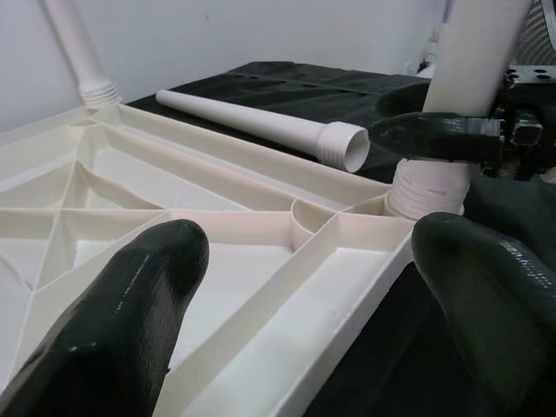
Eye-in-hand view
please estimate depth for the surface at (444,271)
Measure in cm. Format: JSON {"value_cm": 8.5}
Between the surface at (162,334) and the surface at (459,192), which is further from where the shot was taken? Format: JSON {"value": "surface at (459,192)"}
Range to the surface at (362,255)? Measure in cm. Format: JSON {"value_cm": 21.9}
